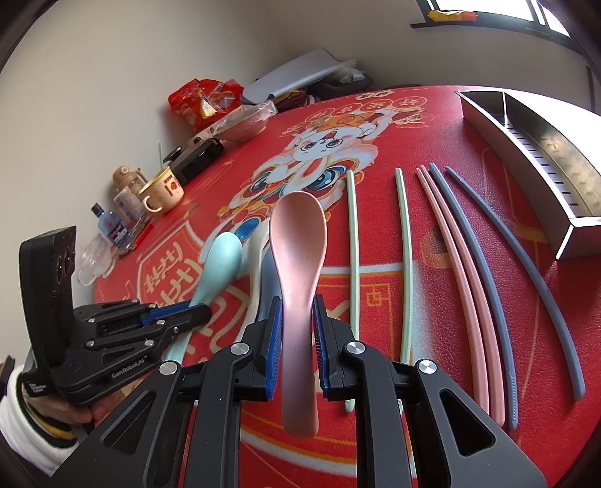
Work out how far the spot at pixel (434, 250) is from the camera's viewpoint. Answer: Somewhere near 14.0 centimeters.
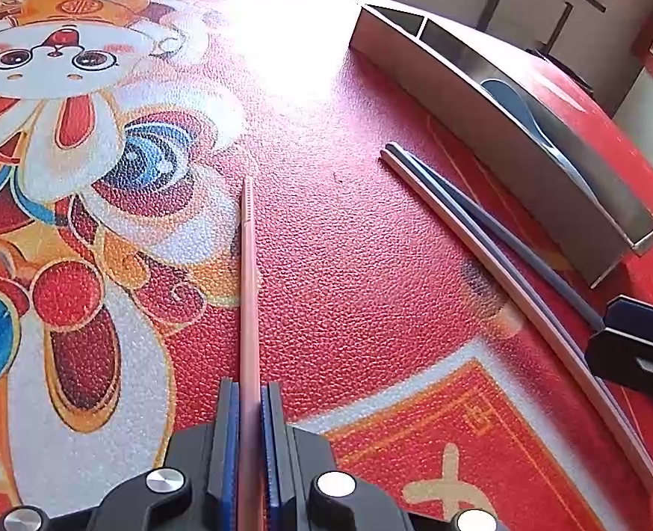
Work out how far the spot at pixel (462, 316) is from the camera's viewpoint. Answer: Somewhere near 18.8 centimeters.
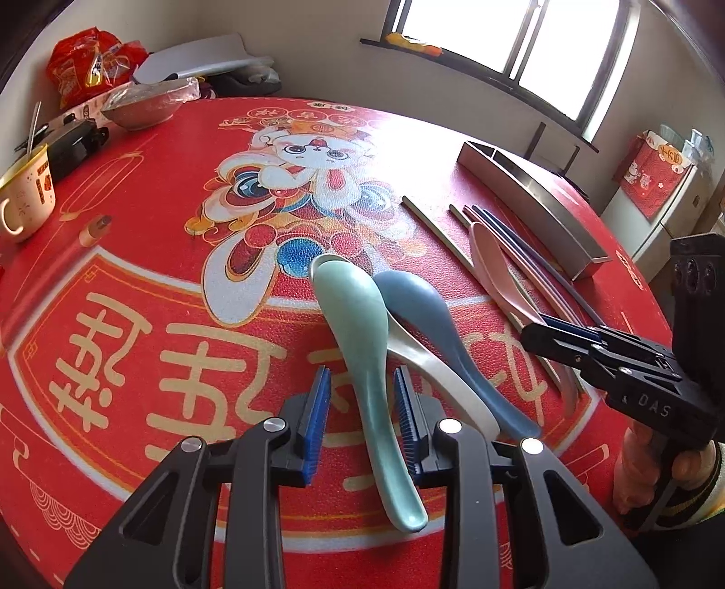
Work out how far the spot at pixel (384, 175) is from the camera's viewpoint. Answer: Somewhere near 29.7 centimeters.
